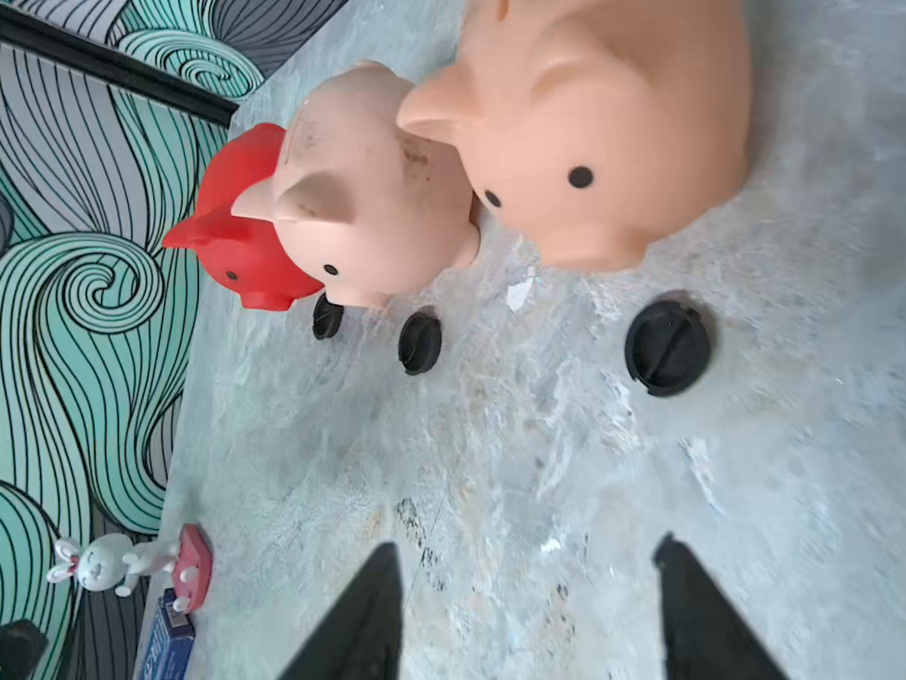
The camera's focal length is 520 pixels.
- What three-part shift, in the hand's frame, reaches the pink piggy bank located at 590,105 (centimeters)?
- The fingertips need to go 1.8 cm right, 6.4 cm up and 8.3 cm forward.
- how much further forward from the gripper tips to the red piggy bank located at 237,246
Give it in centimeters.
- Close to 23.6 cm.
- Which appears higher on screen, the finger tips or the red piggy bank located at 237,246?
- The red piggy bank located at 237,246 is higher in the image.
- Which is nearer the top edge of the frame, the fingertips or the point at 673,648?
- The fingertips are closer to the top edge than the point at 673,648.
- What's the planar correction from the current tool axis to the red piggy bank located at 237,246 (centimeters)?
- To center the red piggy bank located at 237,246 on the tool axis, the gripper moves 18.0 cm left and 4.1 cm down.
